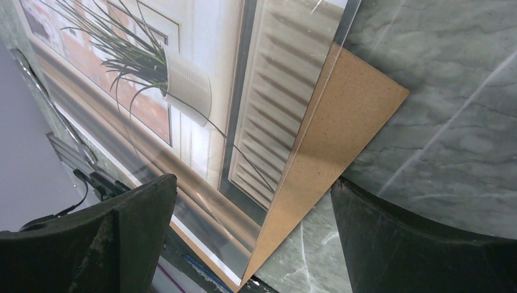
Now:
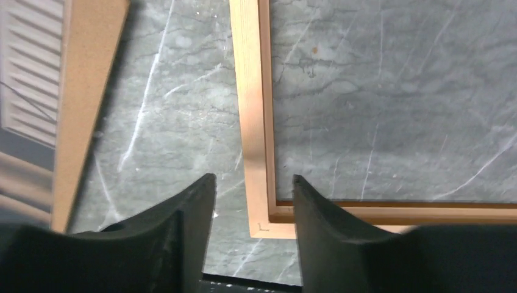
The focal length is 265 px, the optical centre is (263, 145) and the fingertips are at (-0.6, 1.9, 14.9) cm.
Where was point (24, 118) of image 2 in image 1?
[247, 179]
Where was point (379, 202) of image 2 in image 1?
out of view
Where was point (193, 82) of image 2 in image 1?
[471, 196]
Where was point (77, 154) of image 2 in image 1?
[287, 222]
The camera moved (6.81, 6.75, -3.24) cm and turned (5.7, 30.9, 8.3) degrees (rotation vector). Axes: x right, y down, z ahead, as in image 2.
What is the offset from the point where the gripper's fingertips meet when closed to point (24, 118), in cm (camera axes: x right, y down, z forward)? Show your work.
In image 1: (247, 179)
Lens distortion: small
Corrected for the turn = (247, 179) rotated by (-5.7, -30.9, -8.3) degrees = (89, 231)
Parallax in y = 231 - 118 = 113 px
Pixels from centre = 231 - 145 = 86 px
Depth = (focal length * move down - pixels from centre * move ahead) / parallax = (265 * 6.75 - 86 * (-3.24)) / 113 = (1788.75 - (-278.64)) / 113 = 2067.39 / 113 = 18.3 cm
Right of the camera ~ -16.7 cm
Down from the camera ~ -1.9 cm
From the fingertips = (right, down, depth) - fingertips = (-16.7, -1.9, 18.3) - (-0.6, 1.9, 14.9) = (-16.1, -3.8, 3.4) cm
Between the fingers? no
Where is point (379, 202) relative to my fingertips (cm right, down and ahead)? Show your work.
In image 1: out of view, so can't triangulate
Depth ~ 20.1 cm
Right of the camera = (x - centre x) * depth / focal length = (379 - 263) * 20.1 / 265 = 8.8 cm
Down from the camera = (y - centre y) * depth / focal length = (202 - 145) * 20.1 / 265 = 4.3 cm
From the fingertips = (right, down, depth) - fingertips = (8.8, 4.3, 20.1) - (-0.6, 1.9, 14.9) = (9.4, 2.4, 5.2) cm
Between the fingers? no
